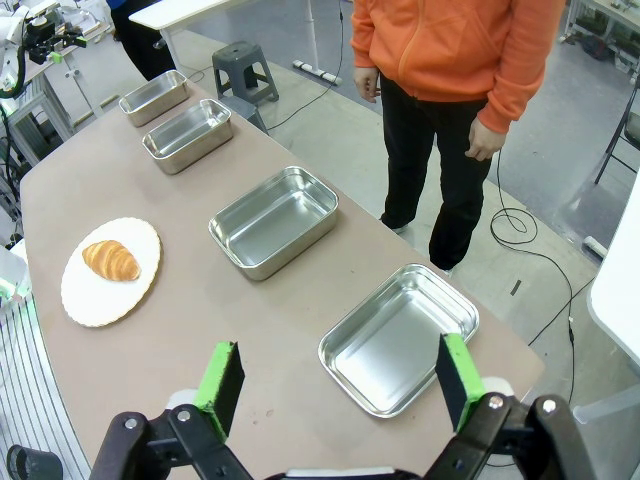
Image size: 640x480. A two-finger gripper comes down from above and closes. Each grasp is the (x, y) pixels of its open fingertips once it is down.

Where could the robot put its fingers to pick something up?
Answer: [[283, 242], [309, 261]]

